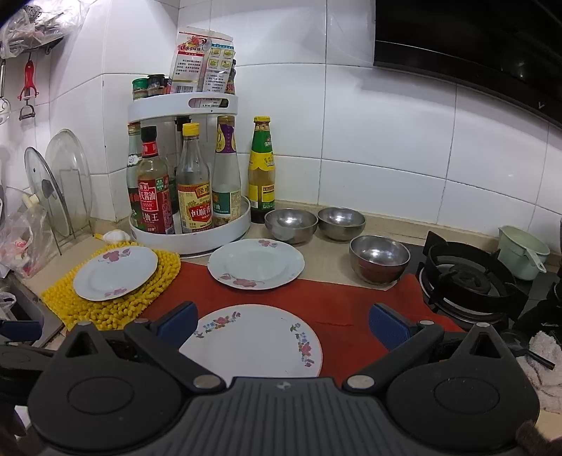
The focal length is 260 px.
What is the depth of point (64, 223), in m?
0.457
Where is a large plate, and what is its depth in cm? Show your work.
Position in the image: (246, 263)
Edge pixels: (207, 264), (304, 264)
Apparent size = 304 − 207 = 97 px
Physical size ≈ 17.2 cm
Depth = focal length × physical size ÷ apparent size = 260 × 17.2 ÷ 97 = 46.1 cm
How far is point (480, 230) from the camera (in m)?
0.562
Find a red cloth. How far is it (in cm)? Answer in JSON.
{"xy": [336, 310], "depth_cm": 36.7}
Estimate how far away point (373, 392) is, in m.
0.053
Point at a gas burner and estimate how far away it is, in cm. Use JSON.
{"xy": [461, 285], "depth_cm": 33.3}
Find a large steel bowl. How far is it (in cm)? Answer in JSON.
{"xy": [375, 250], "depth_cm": 46.8}
